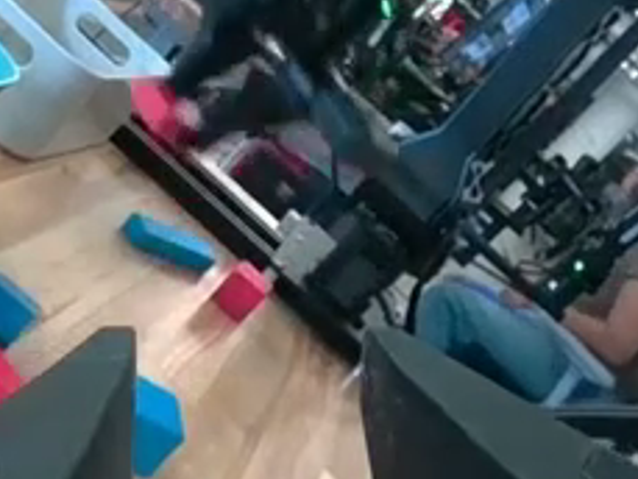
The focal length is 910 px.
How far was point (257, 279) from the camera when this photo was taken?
653mm

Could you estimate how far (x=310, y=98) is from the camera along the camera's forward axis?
0.523 metres

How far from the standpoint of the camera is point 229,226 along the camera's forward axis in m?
0.755

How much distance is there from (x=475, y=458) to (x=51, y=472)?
0.119 feet

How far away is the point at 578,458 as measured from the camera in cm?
7.8

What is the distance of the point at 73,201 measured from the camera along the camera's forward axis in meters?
0.590

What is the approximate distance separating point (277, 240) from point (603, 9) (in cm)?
39.0

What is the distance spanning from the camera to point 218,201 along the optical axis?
0.769m

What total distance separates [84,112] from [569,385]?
16.80 inches

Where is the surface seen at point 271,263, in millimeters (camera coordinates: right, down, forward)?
(-42, 19, 753)

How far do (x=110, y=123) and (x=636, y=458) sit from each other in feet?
1.618

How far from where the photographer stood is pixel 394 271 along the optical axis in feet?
2.452

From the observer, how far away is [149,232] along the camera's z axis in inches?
24.18

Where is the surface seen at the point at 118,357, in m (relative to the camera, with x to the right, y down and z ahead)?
(-0.021, 0.012, 0.092)

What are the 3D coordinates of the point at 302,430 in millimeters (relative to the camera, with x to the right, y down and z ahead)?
(-13, 121, 584)

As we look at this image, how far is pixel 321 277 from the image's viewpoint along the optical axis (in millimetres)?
759
